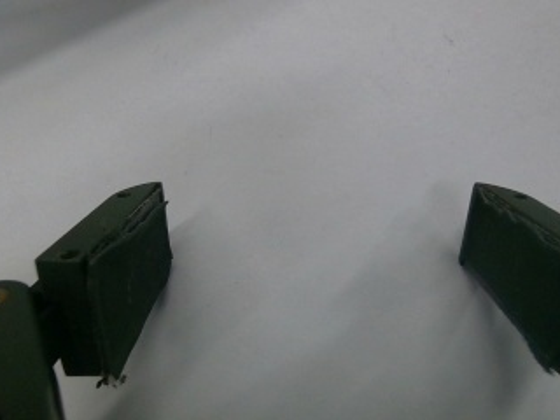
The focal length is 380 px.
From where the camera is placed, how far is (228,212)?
0.11 metres

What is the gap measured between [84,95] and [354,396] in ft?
0.41

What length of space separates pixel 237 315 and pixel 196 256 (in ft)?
0.07

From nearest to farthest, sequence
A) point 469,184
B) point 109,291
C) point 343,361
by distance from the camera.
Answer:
point 109,291, point 343,361, point 469,184

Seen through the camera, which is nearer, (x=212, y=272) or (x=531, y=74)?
(x=212, y=272)

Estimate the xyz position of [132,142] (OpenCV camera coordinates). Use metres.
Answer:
(-0.047, -0.021, 0.122)

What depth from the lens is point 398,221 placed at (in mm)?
108

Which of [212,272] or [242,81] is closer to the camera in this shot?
[212,272]

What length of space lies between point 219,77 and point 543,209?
0.344 feet

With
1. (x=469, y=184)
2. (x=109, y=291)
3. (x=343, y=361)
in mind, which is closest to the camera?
(x=109, y=291)

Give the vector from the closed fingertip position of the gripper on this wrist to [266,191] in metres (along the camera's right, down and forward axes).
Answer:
(-0.012, -0.001, 0.006)

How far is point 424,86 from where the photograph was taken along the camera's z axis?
0.429 feet

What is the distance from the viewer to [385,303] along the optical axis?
0.10 metres

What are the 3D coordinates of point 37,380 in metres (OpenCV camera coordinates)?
(-0.029, 0.021, 0.046)

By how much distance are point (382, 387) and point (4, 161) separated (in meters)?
0.13

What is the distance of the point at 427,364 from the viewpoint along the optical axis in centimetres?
9.2

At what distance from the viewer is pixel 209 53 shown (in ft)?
0.45

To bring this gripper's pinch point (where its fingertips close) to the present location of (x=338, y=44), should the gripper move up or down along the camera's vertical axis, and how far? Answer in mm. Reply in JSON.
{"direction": "up", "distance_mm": 57}

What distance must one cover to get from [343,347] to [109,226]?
2.40 inches

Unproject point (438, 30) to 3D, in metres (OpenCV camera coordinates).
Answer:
(0.061, -0.069, 0.143)

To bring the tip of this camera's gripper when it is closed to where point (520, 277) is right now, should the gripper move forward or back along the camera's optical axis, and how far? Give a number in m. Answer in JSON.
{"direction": "back", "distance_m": 0.036}

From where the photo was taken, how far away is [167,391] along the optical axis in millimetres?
90

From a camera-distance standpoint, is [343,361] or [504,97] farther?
[504,97]

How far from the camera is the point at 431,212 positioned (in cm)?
10.9

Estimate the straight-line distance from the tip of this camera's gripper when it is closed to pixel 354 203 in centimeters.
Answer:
1.4

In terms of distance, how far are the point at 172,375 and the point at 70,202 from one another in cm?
5.9

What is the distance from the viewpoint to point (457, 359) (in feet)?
0.30
